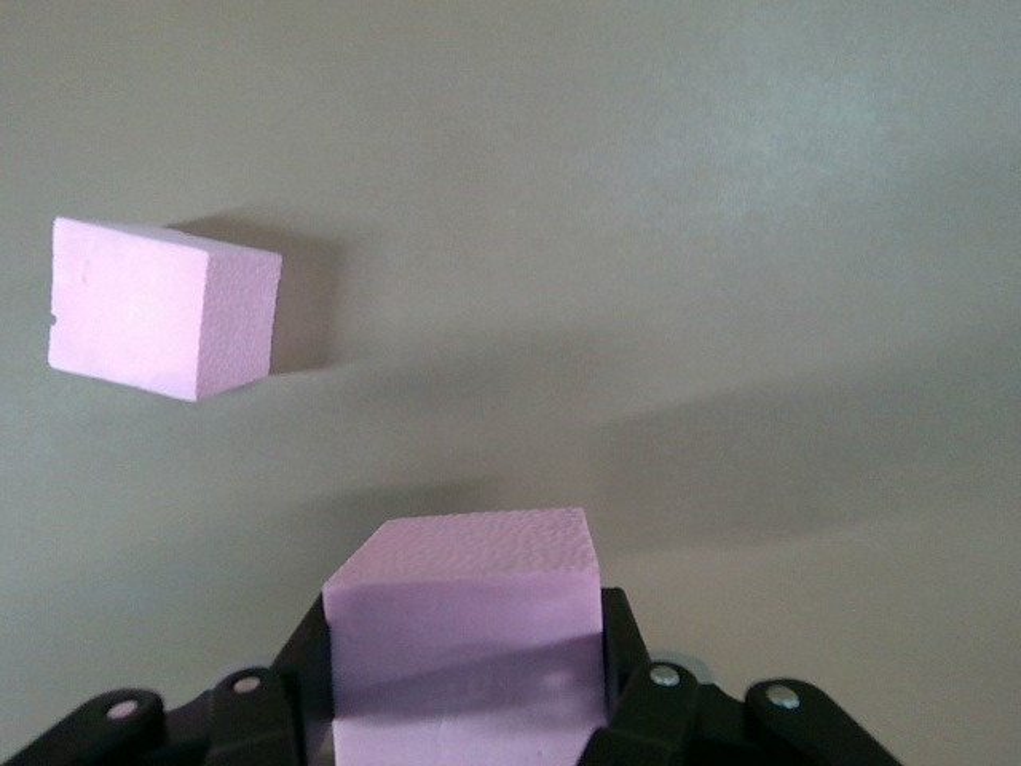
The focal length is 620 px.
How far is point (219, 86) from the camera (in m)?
0.28
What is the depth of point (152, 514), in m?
0.32
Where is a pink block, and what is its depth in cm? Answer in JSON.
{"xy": [466, 618], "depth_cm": 13.1}
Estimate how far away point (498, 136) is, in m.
0.27
